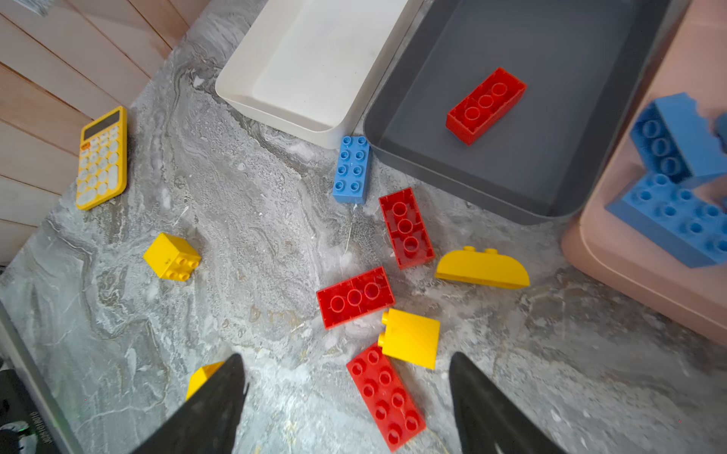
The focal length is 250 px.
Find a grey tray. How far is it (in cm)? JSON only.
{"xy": [576, 48], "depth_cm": 25.3}
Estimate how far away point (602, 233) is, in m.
0.204
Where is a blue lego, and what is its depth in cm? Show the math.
Pixel: (352, 169)
Edge pixels: (348, 203), (356, 136)
Size in pixels = √((356 − 348)² + (203 − 136)²) = 67 px
Physical size ≈ 6.7 cm
Distance from the camera = focal length × physical size / size in pixels = 250 × 6.7 / 67 = 25.0 cm
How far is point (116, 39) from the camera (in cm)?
43.0
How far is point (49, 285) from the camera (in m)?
0.343
